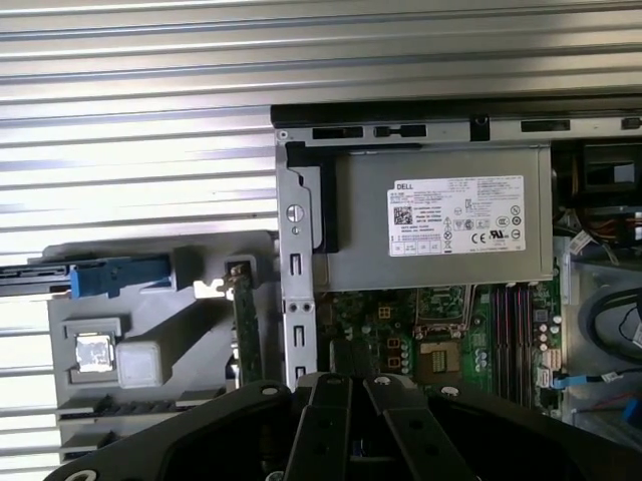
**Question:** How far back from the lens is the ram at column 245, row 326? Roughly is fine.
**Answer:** 32 cm

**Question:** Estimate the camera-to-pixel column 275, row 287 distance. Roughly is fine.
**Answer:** 38 cm

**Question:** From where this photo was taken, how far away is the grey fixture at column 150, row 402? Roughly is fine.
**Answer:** 38 cm

